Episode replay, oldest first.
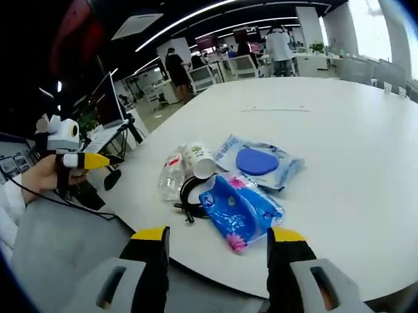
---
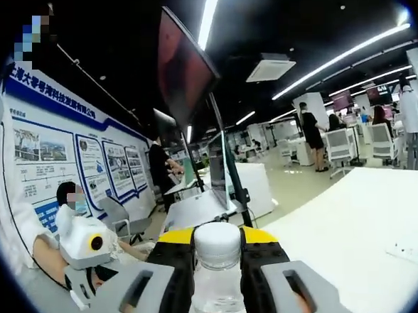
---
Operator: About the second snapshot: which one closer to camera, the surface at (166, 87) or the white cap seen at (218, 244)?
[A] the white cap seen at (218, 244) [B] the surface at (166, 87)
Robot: A
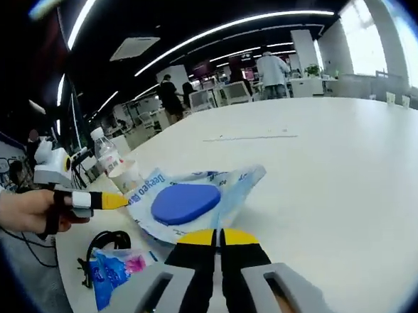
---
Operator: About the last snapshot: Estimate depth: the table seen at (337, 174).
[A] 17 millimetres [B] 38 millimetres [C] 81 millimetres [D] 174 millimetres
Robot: D
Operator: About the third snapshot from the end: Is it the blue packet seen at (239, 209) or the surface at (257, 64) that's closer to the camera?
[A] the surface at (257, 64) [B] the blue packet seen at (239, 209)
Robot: B
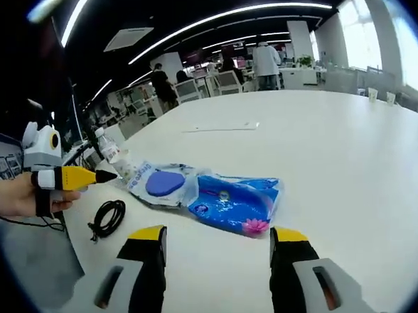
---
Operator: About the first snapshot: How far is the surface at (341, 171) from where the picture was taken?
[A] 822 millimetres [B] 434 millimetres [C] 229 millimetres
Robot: C
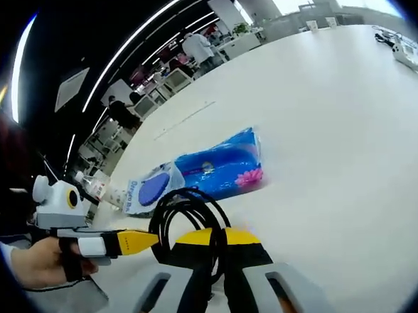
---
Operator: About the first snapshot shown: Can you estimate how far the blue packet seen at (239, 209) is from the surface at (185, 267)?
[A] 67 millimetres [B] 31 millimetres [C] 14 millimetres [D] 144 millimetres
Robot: D
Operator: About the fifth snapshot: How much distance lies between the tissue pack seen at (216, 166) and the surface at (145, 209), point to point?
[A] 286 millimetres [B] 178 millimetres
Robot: B
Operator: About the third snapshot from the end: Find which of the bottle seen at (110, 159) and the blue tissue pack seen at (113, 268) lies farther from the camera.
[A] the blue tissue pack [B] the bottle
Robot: B
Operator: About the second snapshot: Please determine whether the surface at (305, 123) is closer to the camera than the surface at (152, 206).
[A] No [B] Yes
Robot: B
